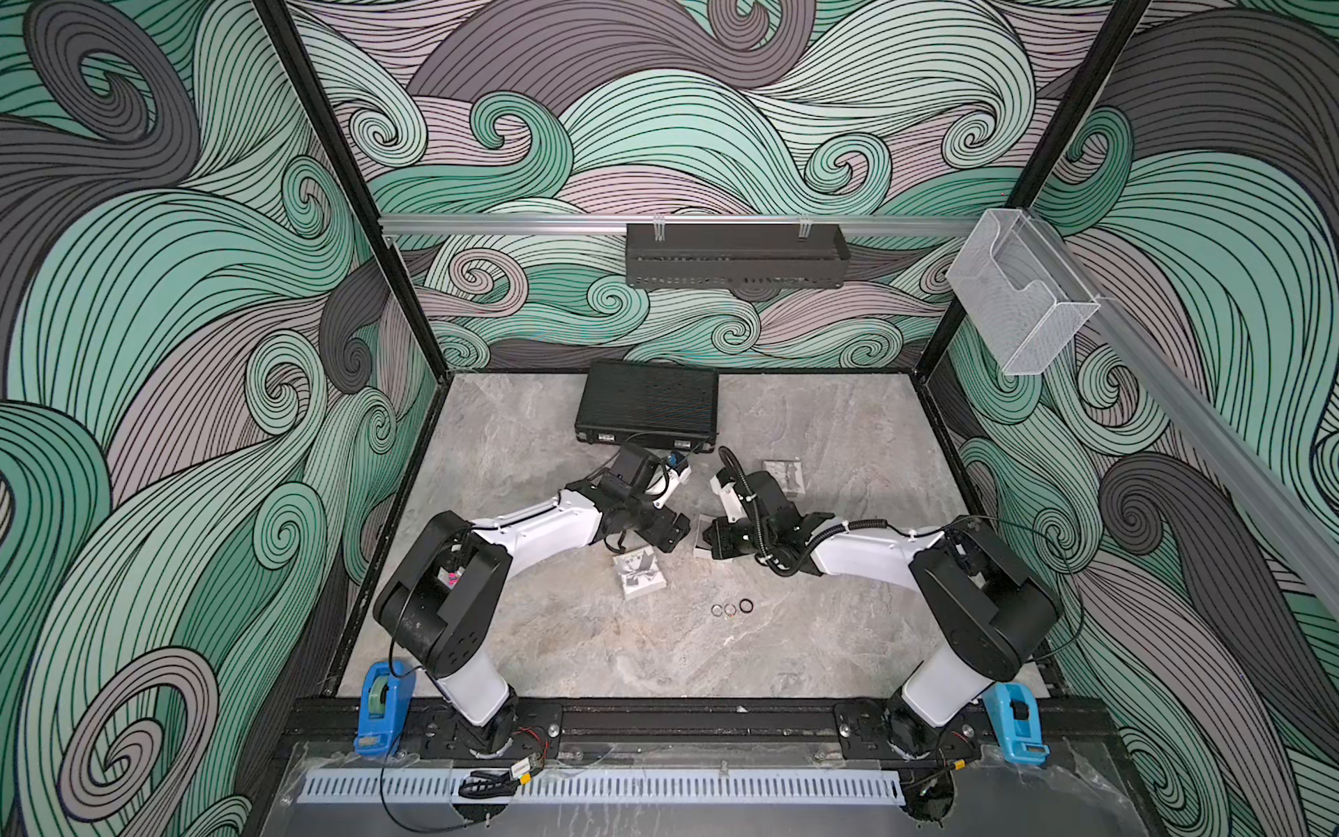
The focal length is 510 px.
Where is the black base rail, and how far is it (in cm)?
(863, 731), 74.1 cm
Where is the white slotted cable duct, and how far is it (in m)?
(853, 785), 0.712 m
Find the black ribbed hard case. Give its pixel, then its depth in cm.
(677, 393), 111.0 cm
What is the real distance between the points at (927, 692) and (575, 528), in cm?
46.6
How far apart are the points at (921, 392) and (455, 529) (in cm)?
115.5
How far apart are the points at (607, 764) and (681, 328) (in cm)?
85.5
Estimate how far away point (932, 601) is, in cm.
48.7
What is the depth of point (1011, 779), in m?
0.71
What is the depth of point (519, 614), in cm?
86.6
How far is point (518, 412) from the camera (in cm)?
116.3
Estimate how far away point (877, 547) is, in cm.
56.1
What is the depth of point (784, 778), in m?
0.71
